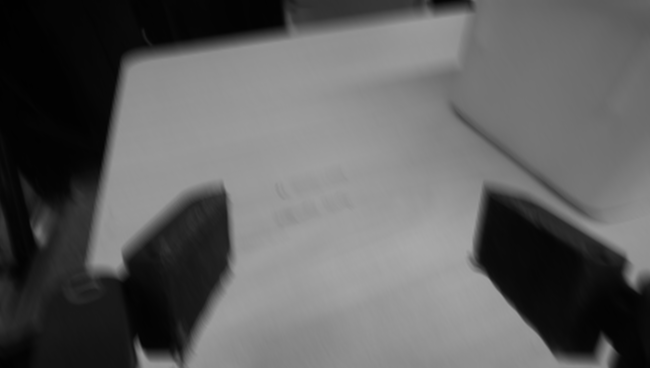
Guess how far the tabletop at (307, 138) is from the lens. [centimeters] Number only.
27.9
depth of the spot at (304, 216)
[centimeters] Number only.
21.6
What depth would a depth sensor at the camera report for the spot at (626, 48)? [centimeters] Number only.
16.7
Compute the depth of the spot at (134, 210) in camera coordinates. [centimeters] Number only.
22.4
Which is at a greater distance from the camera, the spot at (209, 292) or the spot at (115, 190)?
spot at (115, 190)
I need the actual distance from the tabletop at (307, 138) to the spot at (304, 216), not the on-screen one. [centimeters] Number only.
8.6
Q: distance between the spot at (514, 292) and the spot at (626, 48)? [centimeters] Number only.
16.3
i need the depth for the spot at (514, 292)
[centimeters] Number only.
8.5
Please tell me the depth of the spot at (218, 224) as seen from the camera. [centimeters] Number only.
8.9
